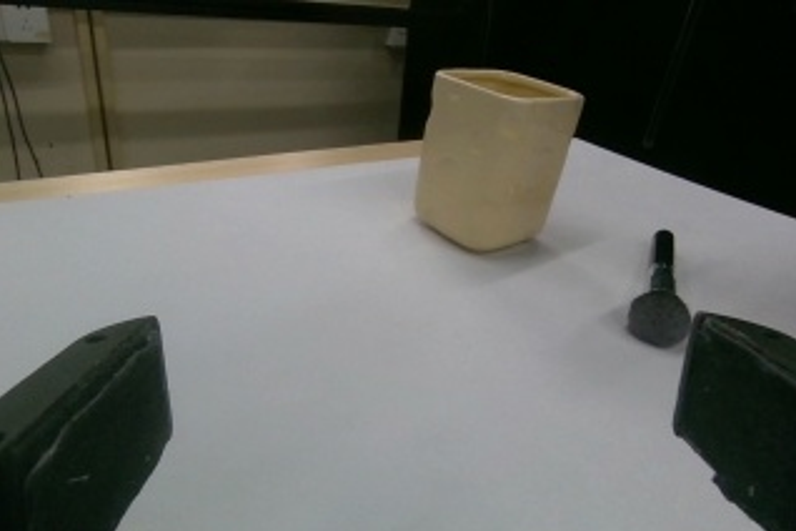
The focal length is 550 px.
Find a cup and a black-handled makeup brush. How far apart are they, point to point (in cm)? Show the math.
Cup: pixel (501, 121), depth ≈ 33.2 cm
Black-handled makeup brush: pixel (657, 319), depth ≈ 30.9 cm
Offset across the image ≈ 14.6 cm
Depth offset = 33.2 − 30.9 = 2.3 cm
Straight-line distance = √(offset across the image² + depth offset²) = √(14.6² + 2.3²) = 14.8 cm
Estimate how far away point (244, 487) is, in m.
0.20
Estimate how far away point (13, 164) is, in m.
1.28
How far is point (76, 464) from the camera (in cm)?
6.5
